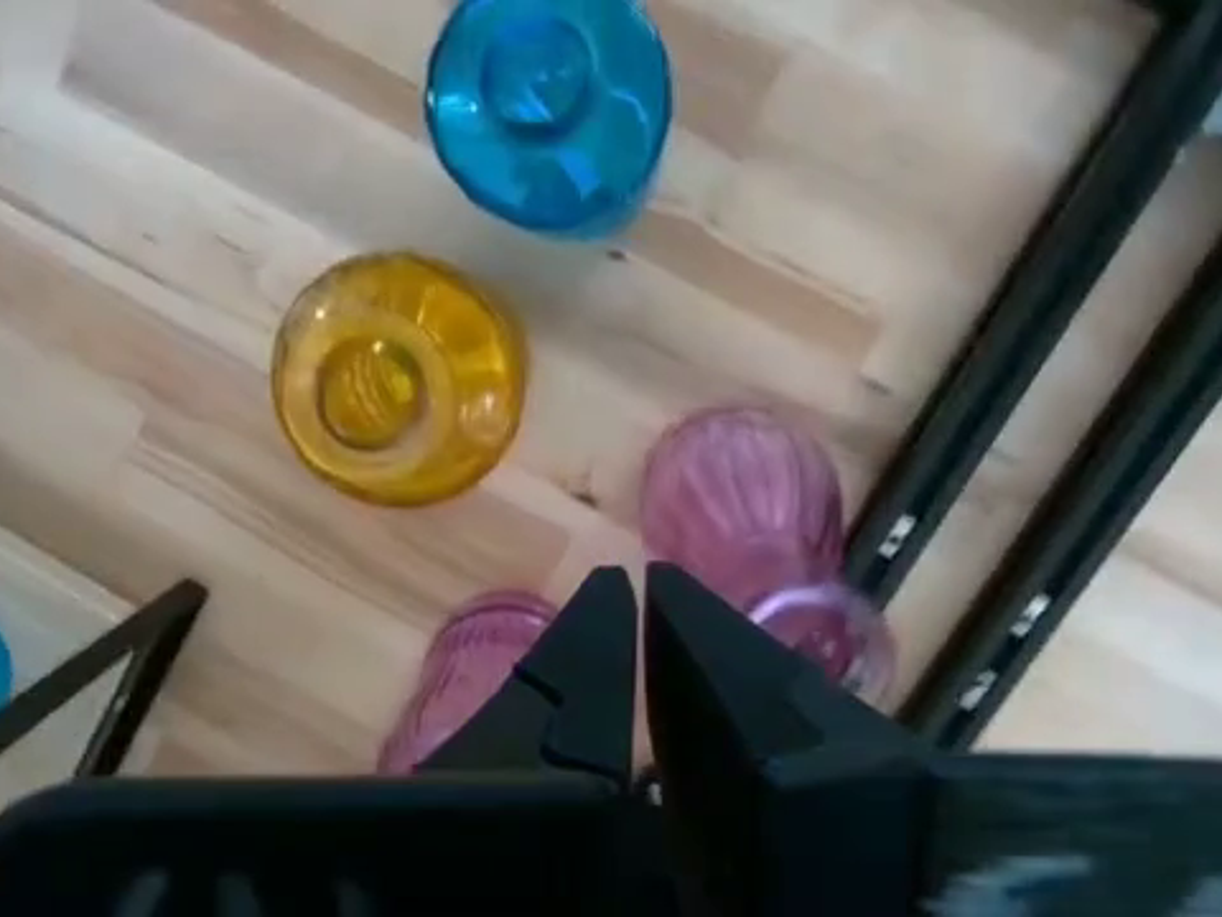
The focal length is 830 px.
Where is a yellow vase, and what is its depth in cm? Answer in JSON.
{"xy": [400, 360], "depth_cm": 21.2}
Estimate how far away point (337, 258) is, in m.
0.305
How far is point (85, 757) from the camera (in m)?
0.310
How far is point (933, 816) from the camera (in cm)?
3.7
